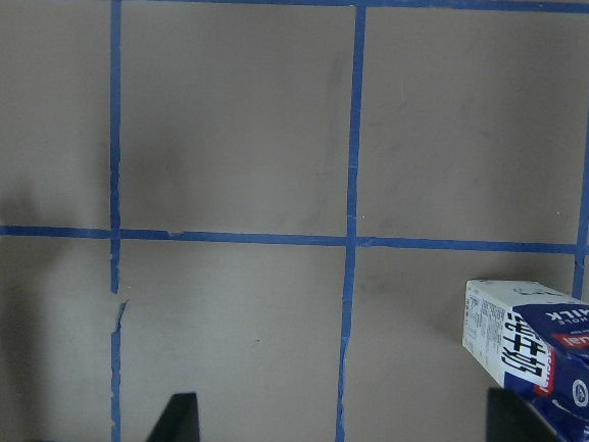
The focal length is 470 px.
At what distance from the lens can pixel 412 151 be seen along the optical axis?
47.7 cm

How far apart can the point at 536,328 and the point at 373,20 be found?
32.0 centimetres

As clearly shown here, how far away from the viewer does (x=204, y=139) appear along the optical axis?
0.48m

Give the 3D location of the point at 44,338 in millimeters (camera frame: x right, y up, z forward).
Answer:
(-269, -126, 512)

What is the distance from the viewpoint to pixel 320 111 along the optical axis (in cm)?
47.7

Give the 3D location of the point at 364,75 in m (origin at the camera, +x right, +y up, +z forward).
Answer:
(0.071, 0.146, 0.472)

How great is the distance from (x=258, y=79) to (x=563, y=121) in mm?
310

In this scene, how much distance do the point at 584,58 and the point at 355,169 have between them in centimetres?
25.2

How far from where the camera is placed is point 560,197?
1.560 ft

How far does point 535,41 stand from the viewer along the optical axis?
0.46 meters

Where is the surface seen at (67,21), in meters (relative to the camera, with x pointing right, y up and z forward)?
(-0.227, 0.200, 0.480)

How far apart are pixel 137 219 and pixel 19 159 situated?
0.14 metres

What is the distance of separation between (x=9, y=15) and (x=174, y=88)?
0.591 ft

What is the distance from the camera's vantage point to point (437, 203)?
481 millimetres

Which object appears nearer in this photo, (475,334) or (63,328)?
(475,334)

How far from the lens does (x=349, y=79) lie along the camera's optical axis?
473 millimetres

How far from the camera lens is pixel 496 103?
0.47 meters

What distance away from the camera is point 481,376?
0.50 m

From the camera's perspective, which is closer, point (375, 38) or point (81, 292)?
point (375, 38)

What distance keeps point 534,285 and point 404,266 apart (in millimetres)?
125

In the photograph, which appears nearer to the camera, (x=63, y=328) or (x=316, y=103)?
(x=316, y=103)
